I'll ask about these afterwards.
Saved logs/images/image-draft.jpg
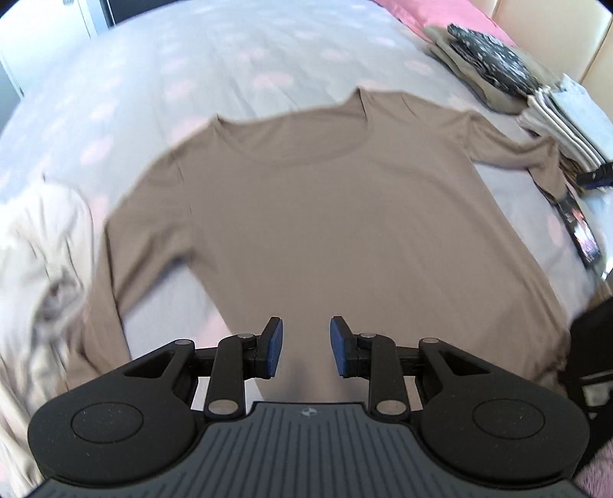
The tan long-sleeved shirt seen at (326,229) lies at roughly 29.8 cm from the camera.
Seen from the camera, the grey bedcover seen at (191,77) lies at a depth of 45.4 cm.
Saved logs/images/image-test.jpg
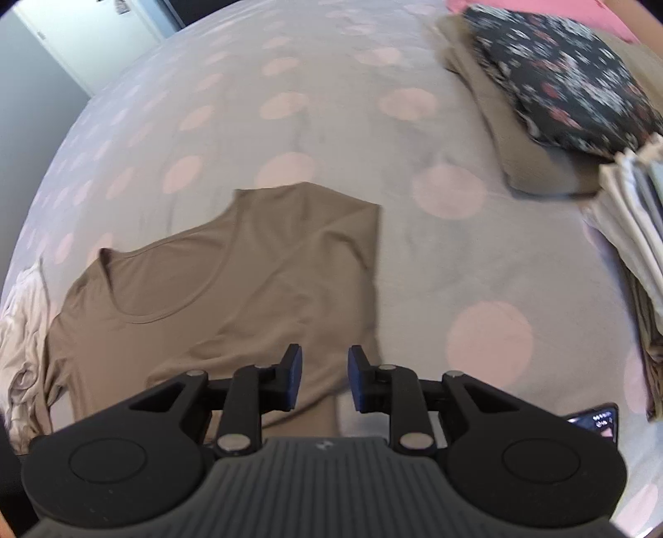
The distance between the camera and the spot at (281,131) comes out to 37.9 cm.
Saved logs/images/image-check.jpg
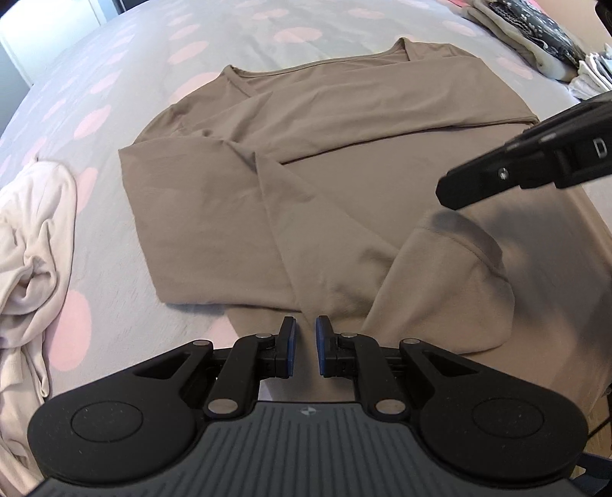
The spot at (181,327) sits 17.7 cm from the camera.
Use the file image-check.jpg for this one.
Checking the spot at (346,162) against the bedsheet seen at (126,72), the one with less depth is the spot at (346,162).
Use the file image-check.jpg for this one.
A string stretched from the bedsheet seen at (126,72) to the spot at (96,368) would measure 48.4 cm.
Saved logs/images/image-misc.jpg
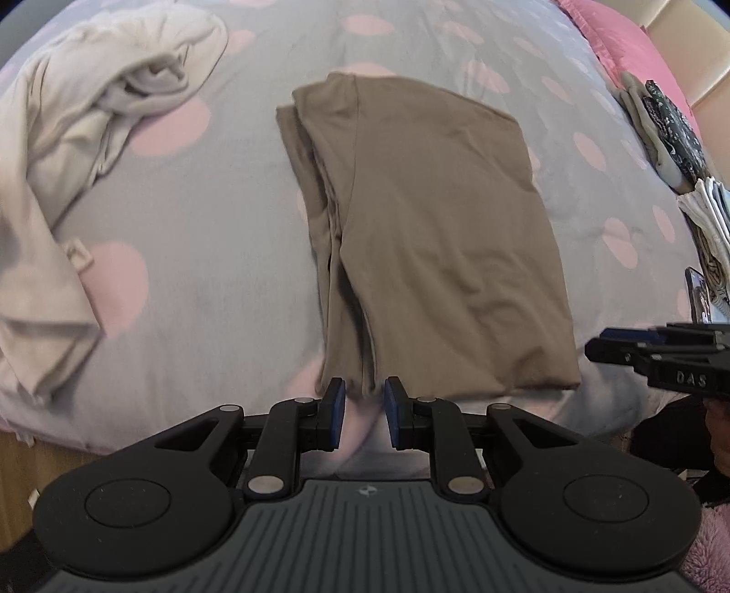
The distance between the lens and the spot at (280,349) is 20.3 cm.
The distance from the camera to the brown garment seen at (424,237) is 22.9 cm.
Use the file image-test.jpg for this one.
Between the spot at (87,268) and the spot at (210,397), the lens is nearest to the spot at (210,397).
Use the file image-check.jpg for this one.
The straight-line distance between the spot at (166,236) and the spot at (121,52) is 60.9 cm.
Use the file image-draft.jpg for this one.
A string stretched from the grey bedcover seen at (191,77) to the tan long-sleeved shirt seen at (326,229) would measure 44.5 cm.
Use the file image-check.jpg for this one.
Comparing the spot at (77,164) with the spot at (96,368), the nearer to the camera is the spot at (96,368).
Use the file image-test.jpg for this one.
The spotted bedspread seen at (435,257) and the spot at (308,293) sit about 11.3 cm from each other.
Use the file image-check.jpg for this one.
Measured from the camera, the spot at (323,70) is 27.6 cm away.
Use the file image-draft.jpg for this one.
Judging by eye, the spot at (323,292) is 26.8 cm from the camera.
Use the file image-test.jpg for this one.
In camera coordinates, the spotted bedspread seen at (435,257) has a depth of 25.4 cm.
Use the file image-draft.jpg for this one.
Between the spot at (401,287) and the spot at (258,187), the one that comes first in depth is the spot at (401,287).
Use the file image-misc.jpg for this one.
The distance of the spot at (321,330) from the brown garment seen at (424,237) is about 9.4 cm.
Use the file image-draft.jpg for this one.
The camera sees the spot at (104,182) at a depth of 32.8 cm.
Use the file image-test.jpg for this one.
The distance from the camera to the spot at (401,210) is 28.2 cm.
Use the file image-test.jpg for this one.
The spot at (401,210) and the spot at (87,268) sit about 45.0 cm from each other.
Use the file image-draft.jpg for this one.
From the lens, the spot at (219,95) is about 41.6 cm away.
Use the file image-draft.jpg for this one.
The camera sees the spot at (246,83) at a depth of 43.4 cm.
